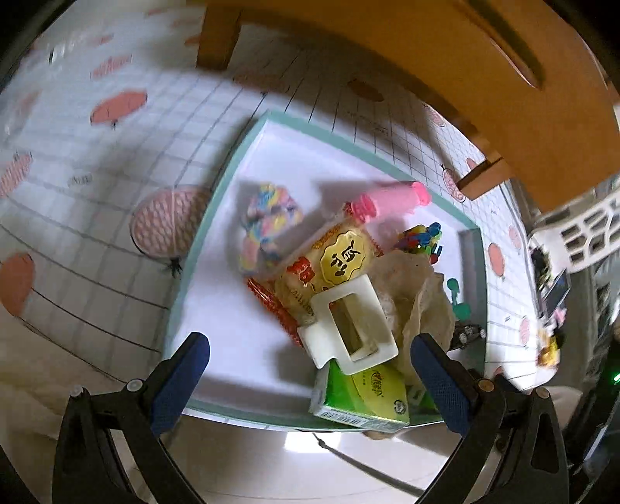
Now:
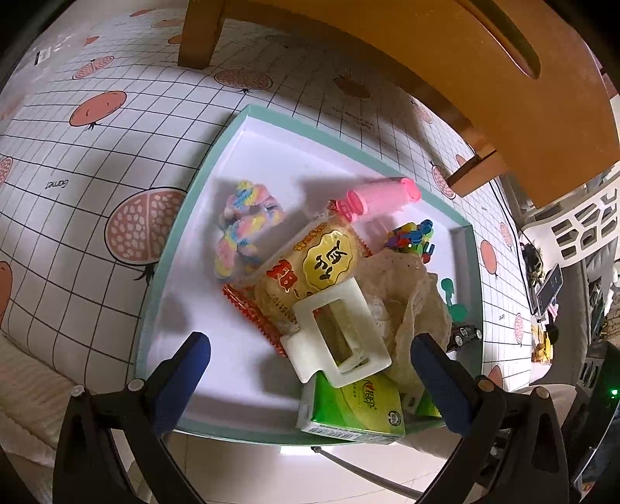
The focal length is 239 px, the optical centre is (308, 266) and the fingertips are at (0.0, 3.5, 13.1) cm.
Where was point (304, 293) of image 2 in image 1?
[320, 288]
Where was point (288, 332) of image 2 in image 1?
[304, 323]
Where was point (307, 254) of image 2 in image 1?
[324, 252]
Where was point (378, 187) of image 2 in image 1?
[390, 191]
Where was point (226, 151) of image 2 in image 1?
[248, 153]
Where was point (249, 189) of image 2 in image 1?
[271, 191]
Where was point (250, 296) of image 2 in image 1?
[271, 289]
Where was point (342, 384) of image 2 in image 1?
[353, 371]
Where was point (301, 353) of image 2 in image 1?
[317, 342]
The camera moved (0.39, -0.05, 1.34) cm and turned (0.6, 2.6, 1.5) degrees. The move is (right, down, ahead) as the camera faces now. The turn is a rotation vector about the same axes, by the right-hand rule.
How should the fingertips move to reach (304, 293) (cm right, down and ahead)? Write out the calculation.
In image 1: (320, 288)
Lens distortion: small
Corrected for the turn = (320, 288) rotated by (-0.6, -2.6, -1.5) degrees = (310, 290)
Parallax in x = 310 - 304 = 6 px, too small to triangulate
Estimated depth ≈ 13.4 cm
Right of the camera = (x - centre x) × depth / focal length = (304 - 308) × 13.4 / 239 = -0.2 cm
Down from the camera = (y - centre y) × depth / focal length = (293 - 266) × 13.4 / 239 = 1.5 cm
From the fingertips = (right, down, depth) - fingertips = (-0.2, 1.5, 13.4) - (0.0, 3.5, 13.1) = (-0.2, -2.0, 0.3) cm
Would closing now pinch that exact spot? maybe
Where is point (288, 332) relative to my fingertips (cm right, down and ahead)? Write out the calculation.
In image 1: (304, 323)
Lens distortion: small
Corrected for the turn = (304, 323) rotated by (-0.6, -2.6, -1.5) degrees = (295, 326)
Parallax in x = 295 - 288 = 7 px, too small to triangulate
Estimated depth ≈ 12.6 cm
Right of the camera = (x - centre x) × depth / focal length = (288 - 308) × 12.6 / 239 = -1.1 cm
Down from the camera = (y - centre y) × depth / focal length = (332 - 266) × 12.6 / 239 = 3.5 cm
From the fingertips = (right, down, depth) - fingertips = (-1.1, 3.5, 12.6) - (0.0, 3.5, 13.1) = (-1.1, 0.0, -0.5) cm
Would closing now pinch that exact spot? yes
